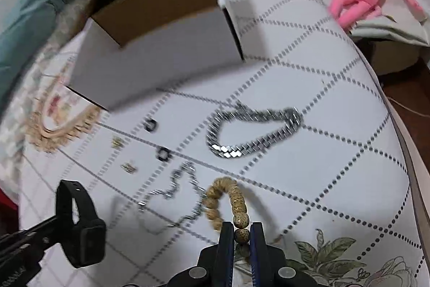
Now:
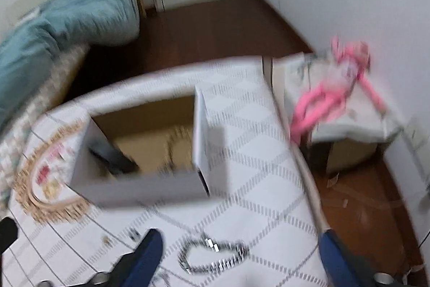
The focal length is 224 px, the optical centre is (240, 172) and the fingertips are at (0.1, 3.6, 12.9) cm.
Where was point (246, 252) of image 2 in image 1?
[299, 121]
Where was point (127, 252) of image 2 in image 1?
[142, 148]
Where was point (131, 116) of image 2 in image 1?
[140, 10]
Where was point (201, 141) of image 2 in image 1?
out of view
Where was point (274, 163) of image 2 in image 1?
[318, 27]
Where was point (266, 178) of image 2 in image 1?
[312, 35]
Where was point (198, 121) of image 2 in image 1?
out of view
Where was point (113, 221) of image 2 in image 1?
[126, 118]
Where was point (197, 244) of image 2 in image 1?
[232, 118]
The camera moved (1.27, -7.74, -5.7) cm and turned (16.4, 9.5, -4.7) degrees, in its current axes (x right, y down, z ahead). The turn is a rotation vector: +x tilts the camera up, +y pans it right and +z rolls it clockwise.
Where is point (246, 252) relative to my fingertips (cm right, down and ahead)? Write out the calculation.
In image 1: (299, 121)
Lens distortion: too large to triangulate
Estimated depth ≈ 24.3 cm
Right of the camera ≈ 0.6 cm
Down from the camera ≈ 9.1 cm
From the fingertips = (right, down, depth) − fingertips = (0.6, 9.1, 24.3) − (0.1, 3.6, 12.9) = (0.5, 5.5, 11.4) cm
Would the fingertips close on that exact spot? no
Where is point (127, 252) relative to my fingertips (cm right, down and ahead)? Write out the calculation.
In image 1: (142, 148)
Lens distortion: too large to triangulate
Estimated depth ≈ 24.6 cm
Right of the camera ≈ -14.5 cm
Down from the camera ≈ 10.2 cm
From the fingertips = (right, down, depth) − fingertips = (-14.5, 10.2, 24.6) − (0.1, 3.6, 12.9) = (-14.6, 6.6, 11.7) cm
Would the fingertips close on that exact spot? no
